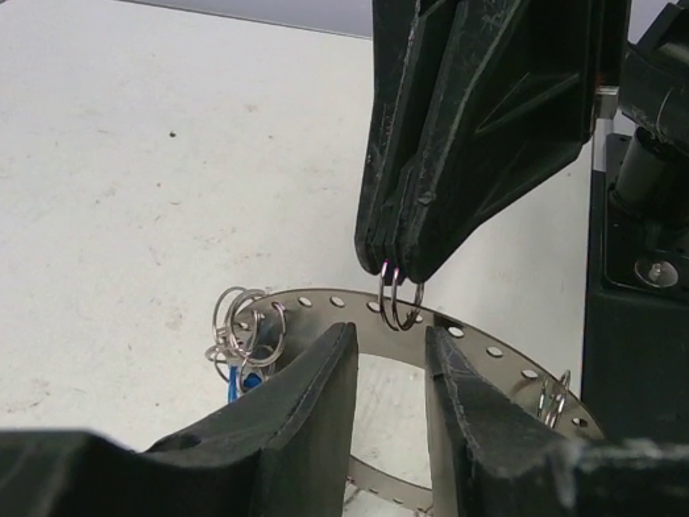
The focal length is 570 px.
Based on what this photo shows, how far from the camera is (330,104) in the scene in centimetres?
55.4

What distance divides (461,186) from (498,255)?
285 mm

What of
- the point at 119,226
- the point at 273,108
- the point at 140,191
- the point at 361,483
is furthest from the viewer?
the point at 273,108

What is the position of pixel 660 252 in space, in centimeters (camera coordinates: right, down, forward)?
(23.0, -0.5, 39.0)

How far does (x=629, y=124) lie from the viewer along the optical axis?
499 millimetres

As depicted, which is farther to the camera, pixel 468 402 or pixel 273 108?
pixel 273 108

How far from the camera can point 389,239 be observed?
0.429 feet

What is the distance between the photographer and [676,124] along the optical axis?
332 mm

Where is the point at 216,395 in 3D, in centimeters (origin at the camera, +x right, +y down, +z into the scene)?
(-7.1, 7.7, 33.1)

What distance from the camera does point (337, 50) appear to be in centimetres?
63.5

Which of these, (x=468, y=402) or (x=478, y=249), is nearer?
(x=468, y=402)

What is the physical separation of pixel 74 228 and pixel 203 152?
0.400 feet

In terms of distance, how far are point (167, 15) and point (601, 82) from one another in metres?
0.654

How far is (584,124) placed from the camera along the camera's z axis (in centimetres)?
16.3

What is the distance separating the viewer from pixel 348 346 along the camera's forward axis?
13.0cm

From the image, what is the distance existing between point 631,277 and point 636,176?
0.079 m

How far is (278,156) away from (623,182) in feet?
0.921

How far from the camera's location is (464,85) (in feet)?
0.420

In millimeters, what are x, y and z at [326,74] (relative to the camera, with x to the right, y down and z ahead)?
(-17, -189, 596)

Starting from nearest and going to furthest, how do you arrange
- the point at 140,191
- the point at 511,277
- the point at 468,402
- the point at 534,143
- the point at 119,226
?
1. the point at 468,402
2. the point at 534,143
3. the point at 511,277
4. the point at 119,226
5. the point at 140,191

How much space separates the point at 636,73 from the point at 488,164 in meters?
0.273

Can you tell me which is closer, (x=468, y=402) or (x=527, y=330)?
(x=468, y=402)

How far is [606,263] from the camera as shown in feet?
1.263
